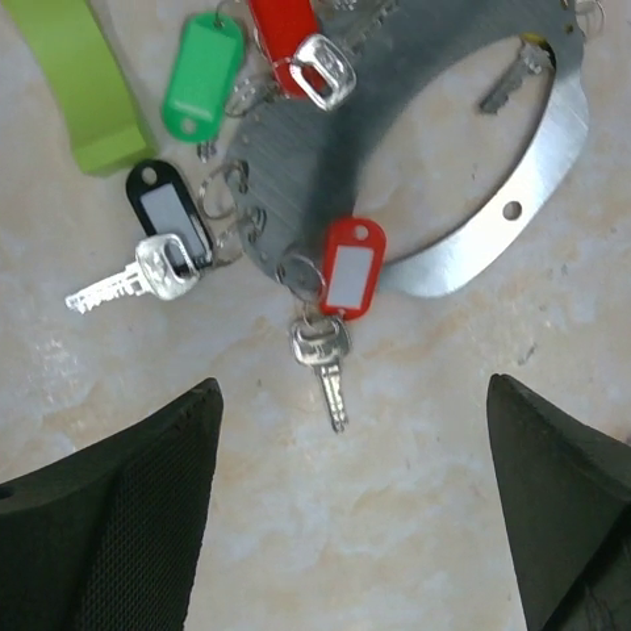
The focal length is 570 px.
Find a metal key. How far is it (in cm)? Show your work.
Location: (531, 62)
Endpoints: (496, 113), (539, 46)
Apparent size = sqrt((539 - 496)**2 + (113 - 46)**2) = 80 px
Physical size ~ 3.3 cm
Depth = focal length * physical size / apparent size = 570 * 3.3 / 80 = 23.5 cm
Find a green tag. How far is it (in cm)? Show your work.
Location: (210, 51)
Endpoints: (174, 69), (232, 86)
Apparent size = sqrt((232 - 174)**2 + (86 - 69)**2) = 60 px
Physical size ~ 2.2 cm
Depth = focal length * physical size / apparent size = 570 * 2.2 / 60 = 20.9 cm
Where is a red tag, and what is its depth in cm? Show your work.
Location: (354, 239)
Endpoints: (323, 264), (379, 272)
Apparent size = sqrt((379 - 323)**2 + (272 - 264)**2) = 57 px
Physical size ~ 2.2 cm
Depth = focal length * physical size / apparent size = 570 * 2.2 / 57 = 22.0 cm
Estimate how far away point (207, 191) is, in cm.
22.5
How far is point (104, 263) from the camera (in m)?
0.224
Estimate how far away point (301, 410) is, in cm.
24.6
